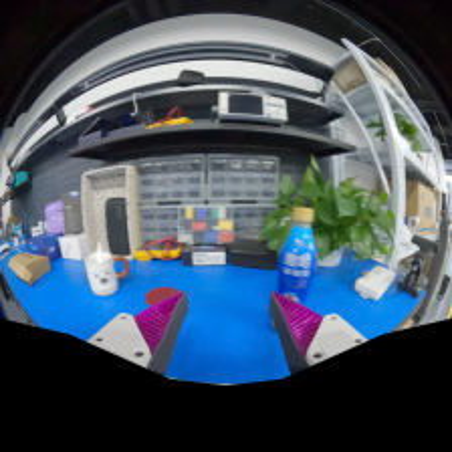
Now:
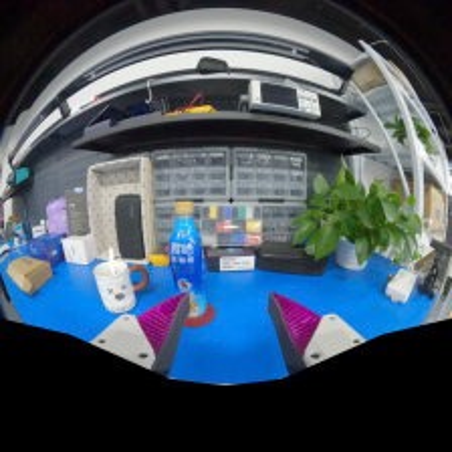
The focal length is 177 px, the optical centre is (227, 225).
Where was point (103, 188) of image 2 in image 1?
[96, 192]
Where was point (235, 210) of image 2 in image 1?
[208, 211]
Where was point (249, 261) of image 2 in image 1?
[219, 256]
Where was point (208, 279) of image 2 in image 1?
[184, 272]
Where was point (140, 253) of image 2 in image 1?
[126, 249]
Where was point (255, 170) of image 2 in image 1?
[228, 174]
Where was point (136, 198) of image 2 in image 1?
[122, 201]
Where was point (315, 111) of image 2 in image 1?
[281, 117]
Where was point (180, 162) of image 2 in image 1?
[161, 168]
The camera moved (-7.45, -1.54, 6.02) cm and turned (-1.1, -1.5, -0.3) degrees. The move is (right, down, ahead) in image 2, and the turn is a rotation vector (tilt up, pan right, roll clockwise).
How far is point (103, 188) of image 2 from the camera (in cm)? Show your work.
Match in image 1: (96, 192)
Lens distortion: too large to triangulate
Estimated depth: about 54.8 cm
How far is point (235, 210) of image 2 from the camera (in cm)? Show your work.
Match in image 1: (208, 211)
Lens distortion: small
With the camera's turn undone = (208, 211) rotated by (1.1, 1.5, 0.3) degrees = (213, 208)
Parallax in x = 213 - 235 = -22 px
Pixels from centre = 213 - 227 = -14 px
Depth = (focal length * move right - pixels from centre * move ahead) / parallax = (177 * (-7.45) - (-14) * 6.02) / (-22) = (-1318.65 - (-84.28)) / (-22) = -1234.37 / (-22) = 56.1 cm
